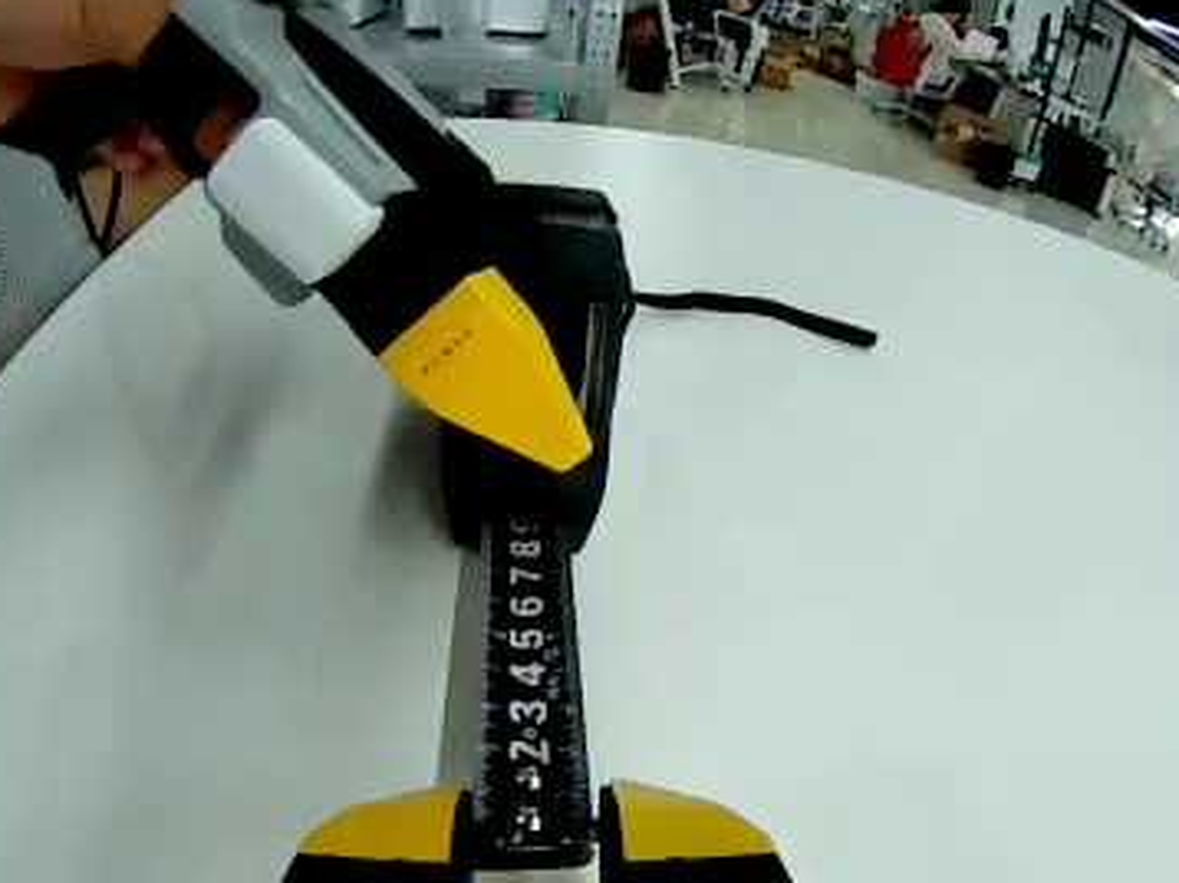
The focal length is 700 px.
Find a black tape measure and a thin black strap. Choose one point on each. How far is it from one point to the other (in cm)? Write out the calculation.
Black tape measure: at (538, 815), depth ≈ 11.5 cm
Thin black strap: at (653, 301), depth ≈ 29.4 cm
Offset in the image plane ≈ 14.2 cm
Depth offset = 29.4 - 11.5 = 17.9 cm
Straight-line distance = √(offset in the image plane² + depth offset²) = √(14.2² + 17.9²) = 22.8 cm
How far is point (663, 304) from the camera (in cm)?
29.4
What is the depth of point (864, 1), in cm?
431.5
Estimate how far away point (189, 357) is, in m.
0.245
